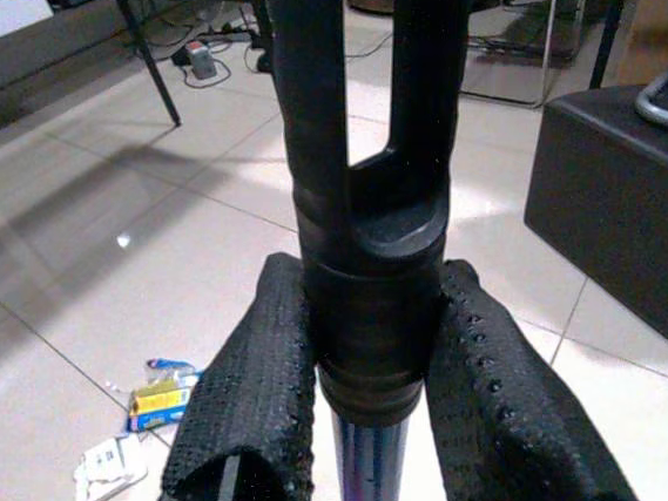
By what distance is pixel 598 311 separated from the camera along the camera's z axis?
86.7 cm

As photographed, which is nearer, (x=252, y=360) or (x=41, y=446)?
(x=252, y=360)

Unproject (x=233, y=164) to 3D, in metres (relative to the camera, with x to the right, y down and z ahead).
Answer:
(-0.295, -0.252, 1.399)

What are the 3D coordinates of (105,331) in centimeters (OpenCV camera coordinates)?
(-48.6, 17.3, 101.8)

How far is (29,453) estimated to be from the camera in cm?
84.8

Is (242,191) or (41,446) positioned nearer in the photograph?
(41,446)

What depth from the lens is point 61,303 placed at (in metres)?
1.099

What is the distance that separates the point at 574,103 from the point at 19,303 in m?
1.262

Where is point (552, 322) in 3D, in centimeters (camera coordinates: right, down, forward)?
(40.2, 13.2, 87.0)

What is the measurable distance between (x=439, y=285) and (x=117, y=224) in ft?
4.395

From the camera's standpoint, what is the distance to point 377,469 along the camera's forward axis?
4.52 inches

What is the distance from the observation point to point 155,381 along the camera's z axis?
90.9cm

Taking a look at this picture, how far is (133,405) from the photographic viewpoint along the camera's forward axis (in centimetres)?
86.2

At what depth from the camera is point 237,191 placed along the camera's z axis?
4.270ft

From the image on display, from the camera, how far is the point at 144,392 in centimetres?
88.2

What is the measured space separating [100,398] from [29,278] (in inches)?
18.32

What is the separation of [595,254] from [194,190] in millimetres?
1007

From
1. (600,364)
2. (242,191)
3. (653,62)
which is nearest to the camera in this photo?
(600,364)

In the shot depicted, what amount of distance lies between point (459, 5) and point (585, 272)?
0.989 m

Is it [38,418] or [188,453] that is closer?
[188,453]

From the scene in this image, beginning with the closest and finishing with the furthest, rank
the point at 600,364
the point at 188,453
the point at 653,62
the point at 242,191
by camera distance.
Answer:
1. the point at 188,453
2. the point at 600,364
3. the point at 653,62
4. the point at 242,191

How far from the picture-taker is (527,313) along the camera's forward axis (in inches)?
34.99

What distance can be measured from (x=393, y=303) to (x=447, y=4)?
0.140 ft
